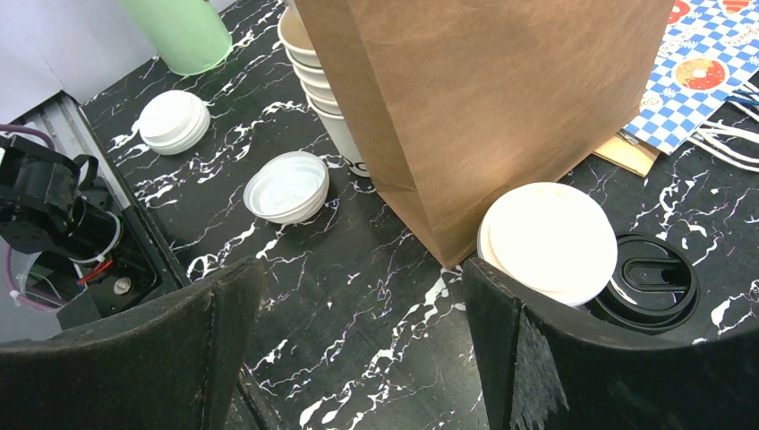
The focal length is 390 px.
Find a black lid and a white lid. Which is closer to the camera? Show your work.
Black lid: at (646, 300), depth ≈ 31.3 cm
White lid: at (551, 233), depth ≈ 25.9 cm
Compare the depths: 25.9 < 31.3
Closer: white lid
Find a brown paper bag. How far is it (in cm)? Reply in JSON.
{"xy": [486, 87], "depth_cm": 20.1}
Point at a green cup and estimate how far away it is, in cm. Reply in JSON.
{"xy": [183, 27], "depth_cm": 51.3}
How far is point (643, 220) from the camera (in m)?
0.371
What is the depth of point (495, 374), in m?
0.111
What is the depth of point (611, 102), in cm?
31.8
